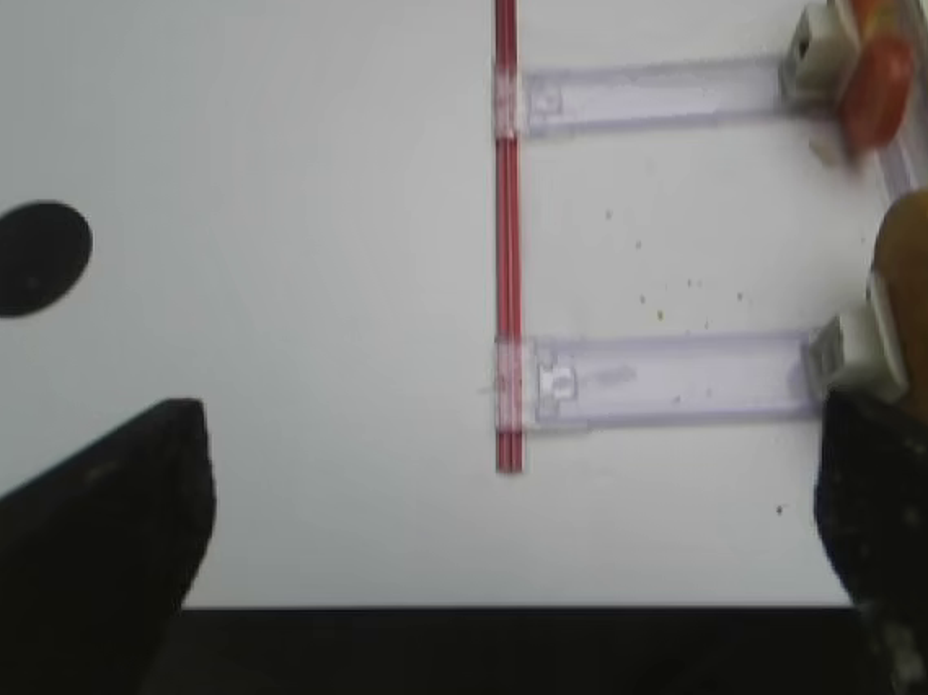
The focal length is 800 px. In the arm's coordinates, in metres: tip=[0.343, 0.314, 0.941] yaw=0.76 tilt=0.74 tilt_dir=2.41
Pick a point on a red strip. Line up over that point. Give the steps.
Red strip: pixel (506, 149)
Going straight down, the gripper lands at: (549, 518)
Offset right in the picture ≈ -0.016 m
Offset up in the picture ≈ 0.163 m
Picture right, in the arm's axes = (cos(yaw), sin(yaw)) = (cos(0.76), sin(0.76)) = (0.725, 0.689)
Picture up, in the arm's axes = (-sin(yaw), cos(yaw)) = (-0.689, 0.725)
Move = offset right · picture right + offset up · picture up = -0.016 · (0.725, 0.689) + 0.163 · (-0.689, 0.725) = (-0.124, 0.107) m
Target = tip + move = (0.343, 0.314) + (-0.124, 0.107) = (0.219, 0.421) m
Distance to move = √((-0.124)² + 0.107²) = 0.164 m
Lined up before moving (within 0.02 m)? 0.164 ≥ 0.02, so no
